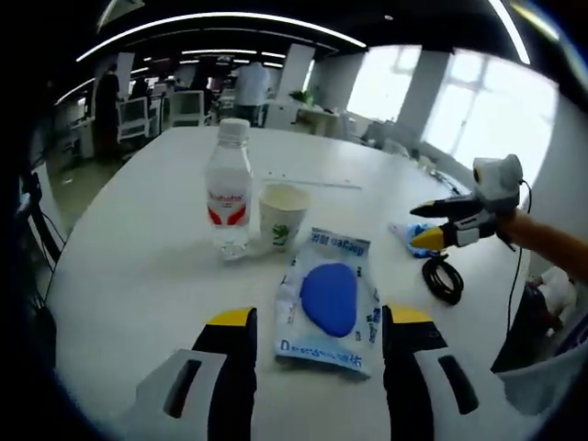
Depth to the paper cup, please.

Its depth is about 27.7 centimeters.

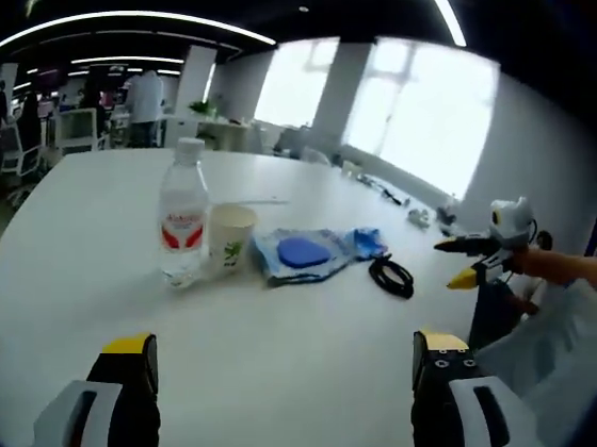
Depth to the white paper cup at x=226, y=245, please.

Its depth is about 28.4 centimeters.

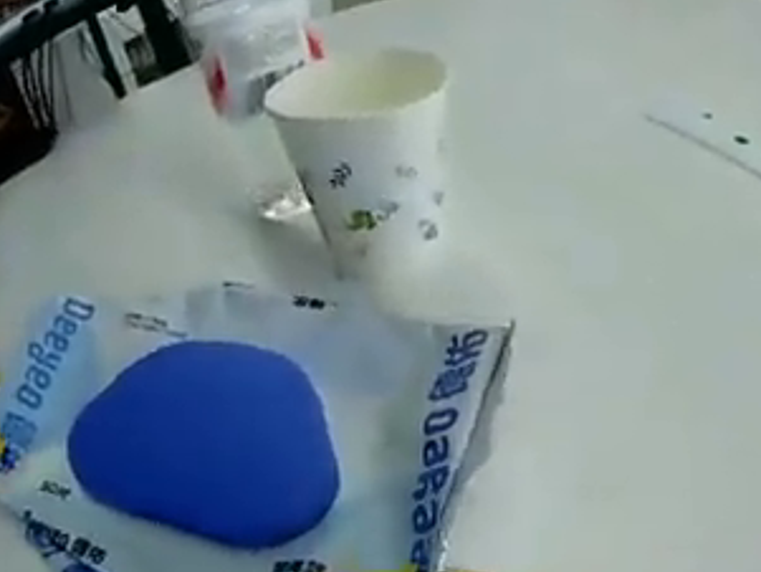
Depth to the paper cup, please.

Its depth is about 18.7 centimeters.

